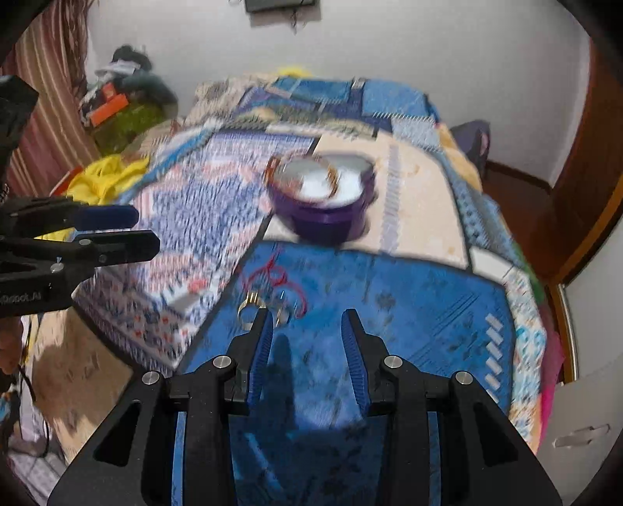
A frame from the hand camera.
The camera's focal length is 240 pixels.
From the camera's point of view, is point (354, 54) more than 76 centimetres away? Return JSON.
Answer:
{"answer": true}
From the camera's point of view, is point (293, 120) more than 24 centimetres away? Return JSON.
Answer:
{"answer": true}
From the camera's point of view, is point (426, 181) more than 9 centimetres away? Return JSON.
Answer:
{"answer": true}
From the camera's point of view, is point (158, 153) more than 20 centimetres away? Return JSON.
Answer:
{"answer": true}
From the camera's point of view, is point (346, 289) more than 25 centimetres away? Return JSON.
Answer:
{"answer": false}
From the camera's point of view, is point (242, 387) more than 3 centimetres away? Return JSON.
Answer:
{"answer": true}
